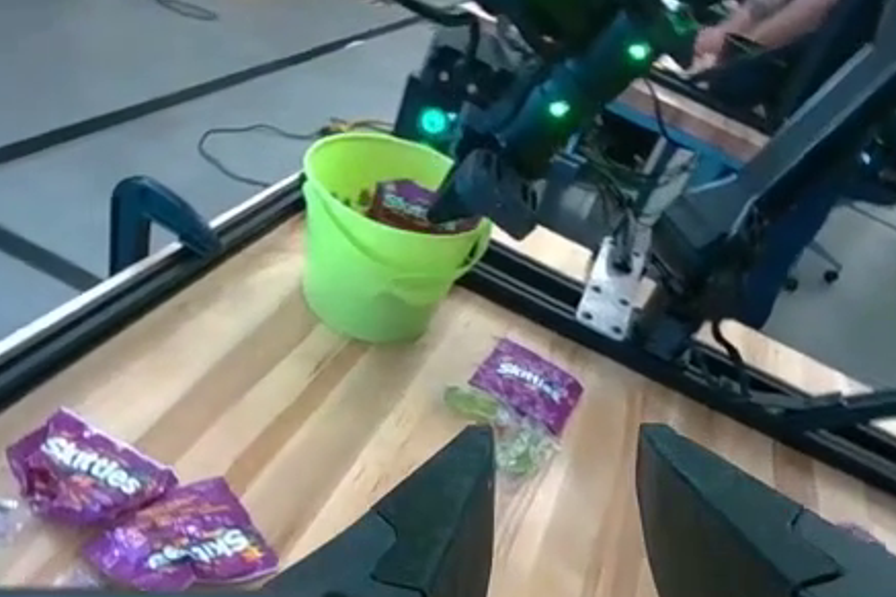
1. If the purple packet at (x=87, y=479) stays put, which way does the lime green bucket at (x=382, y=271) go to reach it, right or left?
Left.
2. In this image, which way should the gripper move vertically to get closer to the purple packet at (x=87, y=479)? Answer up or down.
Down.
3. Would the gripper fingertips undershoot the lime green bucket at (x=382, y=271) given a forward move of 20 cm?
Yes.
